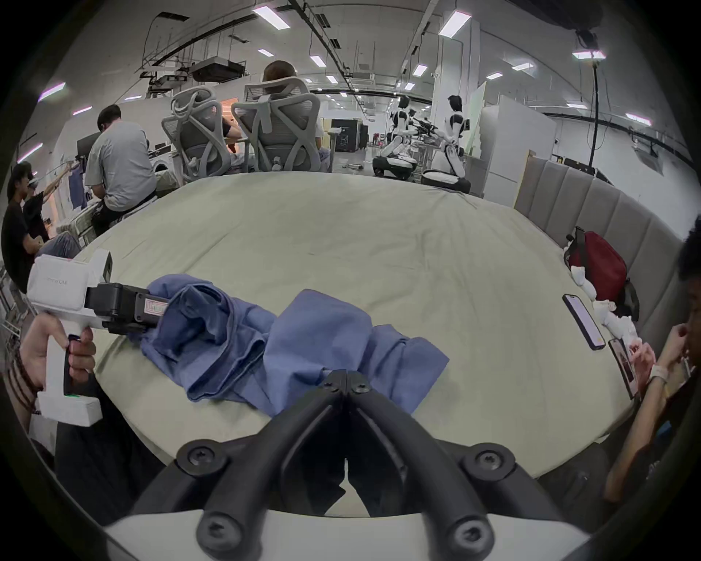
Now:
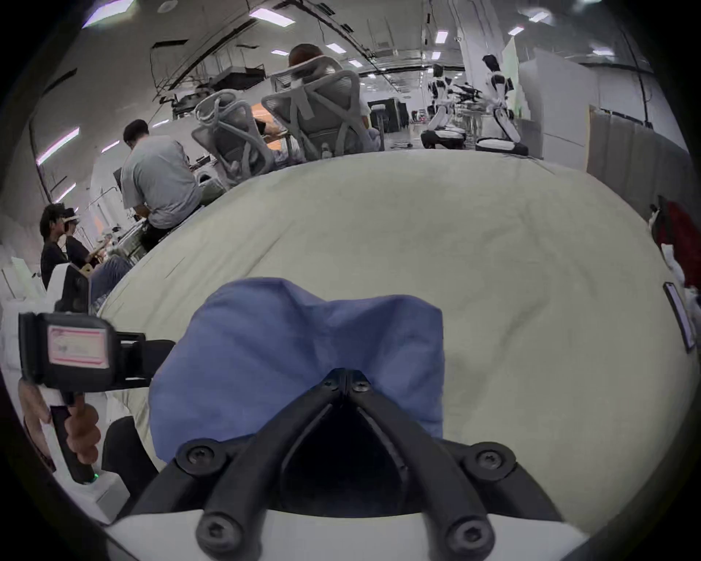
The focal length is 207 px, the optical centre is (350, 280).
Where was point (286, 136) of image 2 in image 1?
[245, 142]
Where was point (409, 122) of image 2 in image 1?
[367, 145]
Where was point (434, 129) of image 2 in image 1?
[386, 156]
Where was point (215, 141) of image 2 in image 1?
[181, 134]
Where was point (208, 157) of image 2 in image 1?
[169, 147]
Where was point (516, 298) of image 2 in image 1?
[382, 288]
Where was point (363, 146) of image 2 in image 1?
[311, 165]
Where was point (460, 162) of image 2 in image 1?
[390, 191]
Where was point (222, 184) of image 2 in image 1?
[177, 178]
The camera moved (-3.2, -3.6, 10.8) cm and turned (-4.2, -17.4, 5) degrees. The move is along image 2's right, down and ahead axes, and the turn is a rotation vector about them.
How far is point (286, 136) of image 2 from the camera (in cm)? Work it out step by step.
Same point in image 1: (245, 142)
Lens distortion: too large to triangulate
Depth ≈ 124.1 cm
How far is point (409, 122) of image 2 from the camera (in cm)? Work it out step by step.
Same point in image 1: (367, 145)
Lens distortion: too large to triangulate
Depth ≈ 534.4 cm
